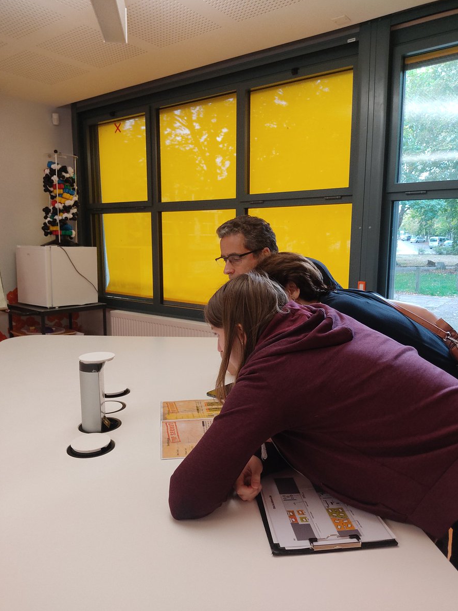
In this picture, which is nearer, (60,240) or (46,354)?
(46,354)

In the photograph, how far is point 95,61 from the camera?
315cm

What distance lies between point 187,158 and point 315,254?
140 centimetres

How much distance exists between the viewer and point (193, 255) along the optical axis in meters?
3.83

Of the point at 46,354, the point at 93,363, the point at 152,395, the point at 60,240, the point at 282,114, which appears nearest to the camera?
the point at 93,363

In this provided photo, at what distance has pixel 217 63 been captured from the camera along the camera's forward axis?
3302 millimetres

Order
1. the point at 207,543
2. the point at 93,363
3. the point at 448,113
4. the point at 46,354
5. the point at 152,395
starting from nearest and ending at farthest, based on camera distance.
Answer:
the point at 207,543 < the point at 93,363 < the point at 152,395 < the point at 46,354 < the point at 448,113

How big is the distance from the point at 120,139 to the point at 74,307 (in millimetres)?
1637

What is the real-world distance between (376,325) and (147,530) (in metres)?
0.86

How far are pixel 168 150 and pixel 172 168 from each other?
162 mm

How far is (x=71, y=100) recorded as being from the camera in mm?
4080

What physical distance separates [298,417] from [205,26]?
263 cm

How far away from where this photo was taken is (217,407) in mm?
1451

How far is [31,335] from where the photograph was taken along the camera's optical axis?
8.20 feet

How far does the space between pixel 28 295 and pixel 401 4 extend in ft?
11.3

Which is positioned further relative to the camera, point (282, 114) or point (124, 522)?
point (282, 114)

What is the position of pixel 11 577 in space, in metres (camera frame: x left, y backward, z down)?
(0.36, -0.74, 0.45)

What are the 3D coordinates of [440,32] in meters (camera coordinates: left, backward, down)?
(-1.19, -2.49, -1.53)

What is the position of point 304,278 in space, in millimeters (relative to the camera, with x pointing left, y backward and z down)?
(-259, -1521, -94)

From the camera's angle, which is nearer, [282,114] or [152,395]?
[152,395]

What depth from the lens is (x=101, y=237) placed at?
448 cm

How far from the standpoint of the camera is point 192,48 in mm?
2967

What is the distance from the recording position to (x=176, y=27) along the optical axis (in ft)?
8.77
